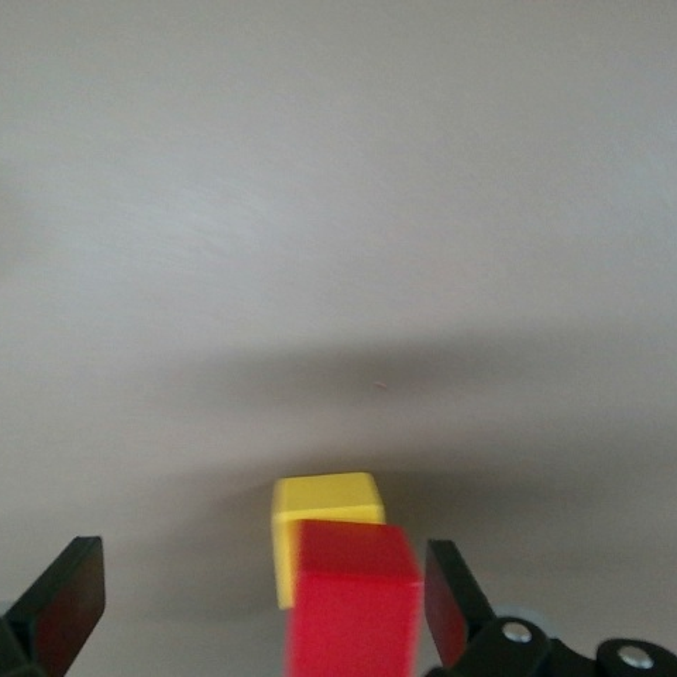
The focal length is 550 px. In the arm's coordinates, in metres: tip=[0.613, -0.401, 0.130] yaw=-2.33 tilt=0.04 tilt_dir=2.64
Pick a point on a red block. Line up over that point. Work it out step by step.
Red block: pixel (354, 617)
Where the gripper would land: (279, 425)
Gap right in the picture ≈ 0.031 m
Gap up in the picture ≈ -0.047 m
Picture right, in the arm's axes = (cos(yaw), sin(yaw)) = (cos(-2.33), sin(-2.33)) = (-0.688, -0.725)
Picture up, in the arm's axes = (-sin(yaw), cos(yaw)) = (0.725, -0.688)
Move = gap right × picture right + gap up × picture up = 0.031 × (-0.688, -0.725) + (-0.047) × (0.725, -0.688) = (-0.055, 0.010) m
Target = tip + move = (0.613, -0.401) + (-0.055, 0.010) = (0.558, -0.391) m
Distance to move = √((-0.055)² + 0.010²) = 0.056 m
Already lined up (within 0.02 m)? 0.056 ≥ 0.02, so no
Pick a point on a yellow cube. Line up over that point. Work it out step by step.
Yellow cube: pixel (344, 497)
Where the gripper would land: (279, 425)
Gap right in the picture ≈ 0.033 m
Gap up in the picture ≈ -0.029 m
Picture right, in the arm's axes = (cos(yaw), sin(yaw)) = (cos(-2.33), sin(-2.33)) = (-0.688, -0.725)
Picture up, in the arm's axes = (-sin(yaw), cos(yaw)) = (0.725, -0.688)
Move = gap right × picture right + gap up × picture up = 0.033 × (-0.688, -0.725) + (-0.029) × (0.725, -0.688) = (-0.044, -0.004) m
Target = tip + move = (0.613, -0.401) + (-0.044, -0.004) = (0.569, -0.405) m
Distance to move = √((-0.044)² + (-0.004)²) = 0.044 m
Already lined up (within 0.02 m)? 0.044 ≥ 0.02, so no
